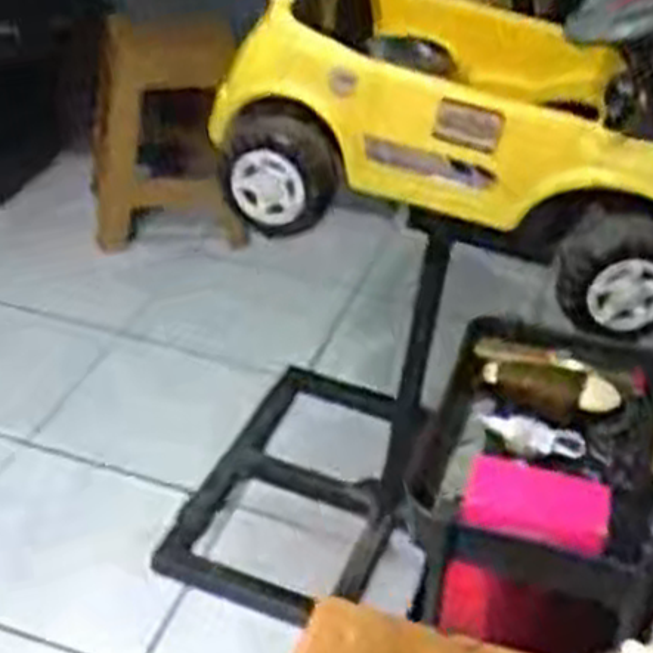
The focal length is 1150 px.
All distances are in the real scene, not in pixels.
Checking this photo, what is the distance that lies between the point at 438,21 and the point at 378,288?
2.734 feet

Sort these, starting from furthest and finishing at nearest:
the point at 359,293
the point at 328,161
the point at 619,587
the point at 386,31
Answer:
the point at 359,293 > the point at 386,31 > the point at 328,161 > the point at 619,587

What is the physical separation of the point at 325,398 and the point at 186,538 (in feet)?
1.356

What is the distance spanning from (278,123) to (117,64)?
1.135m

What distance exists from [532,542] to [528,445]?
16.1 cm

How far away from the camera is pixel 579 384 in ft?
4.115

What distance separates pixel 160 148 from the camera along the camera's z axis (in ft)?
8.609

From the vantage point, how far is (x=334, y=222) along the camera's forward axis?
2440 mm

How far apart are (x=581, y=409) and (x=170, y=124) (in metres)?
1.581

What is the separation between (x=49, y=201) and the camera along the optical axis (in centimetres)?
288.5

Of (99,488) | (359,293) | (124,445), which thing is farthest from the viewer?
(359,293)

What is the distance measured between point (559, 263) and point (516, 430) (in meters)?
0.376

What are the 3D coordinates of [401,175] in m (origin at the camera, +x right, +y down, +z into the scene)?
(0.092, -0.188, 1.437)

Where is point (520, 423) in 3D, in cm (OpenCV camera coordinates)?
(19.6, 9.8, 117.0)

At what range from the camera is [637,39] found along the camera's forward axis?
4.648 ft

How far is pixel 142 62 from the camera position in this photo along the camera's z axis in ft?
7.679

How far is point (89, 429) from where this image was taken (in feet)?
7.043

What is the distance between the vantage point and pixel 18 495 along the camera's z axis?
1.869m

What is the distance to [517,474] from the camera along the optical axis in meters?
1.029

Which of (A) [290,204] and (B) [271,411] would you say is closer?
(A) [290,204]

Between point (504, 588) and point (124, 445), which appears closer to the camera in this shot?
point (504, 588)

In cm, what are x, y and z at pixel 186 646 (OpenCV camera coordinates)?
(-20.4, 46.6, 166.0)

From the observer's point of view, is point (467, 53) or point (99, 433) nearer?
point (467, 53)
